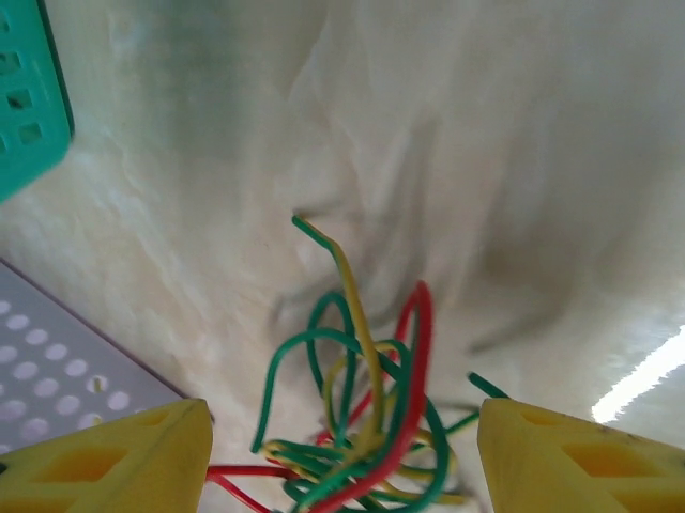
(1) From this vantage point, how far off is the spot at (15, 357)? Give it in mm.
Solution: It's roughly 204 mm from the lens.
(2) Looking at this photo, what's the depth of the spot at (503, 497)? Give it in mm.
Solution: It's about 81 mm away.
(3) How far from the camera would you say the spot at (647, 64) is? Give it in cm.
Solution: About 7.3 cm.
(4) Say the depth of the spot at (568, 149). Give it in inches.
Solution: Maybe 3.3 in.
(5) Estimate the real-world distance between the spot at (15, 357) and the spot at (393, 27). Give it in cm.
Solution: Roughly 22.8 cm in a straight line.
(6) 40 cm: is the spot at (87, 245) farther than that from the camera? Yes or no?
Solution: No
